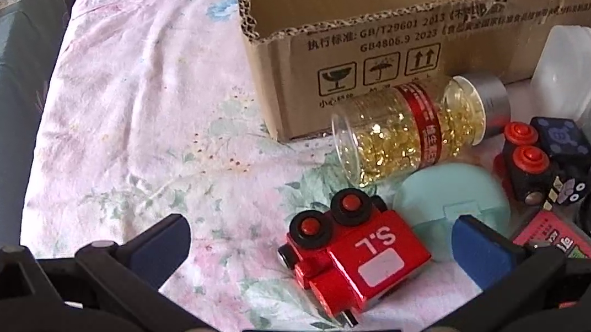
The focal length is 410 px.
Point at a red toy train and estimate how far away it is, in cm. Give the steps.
Location: (354, 252)
Opposite edges: (305, 288), (393, 211)
Size in the image = sqrt((393 - 305)^2 + (288 - 211)^2) = 117 px
Actual size: about 5.1 cm
Distance = focal length * actual size / size in the image = 410 * 5.1 / 117 = 17.9 cm
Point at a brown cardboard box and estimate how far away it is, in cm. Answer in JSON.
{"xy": [336, 23], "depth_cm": 18.2}
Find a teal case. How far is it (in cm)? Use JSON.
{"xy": [440, 192], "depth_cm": 18.6}
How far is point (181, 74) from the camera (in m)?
0.279
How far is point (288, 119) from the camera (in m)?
0.217
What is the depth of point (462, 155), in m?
0.211
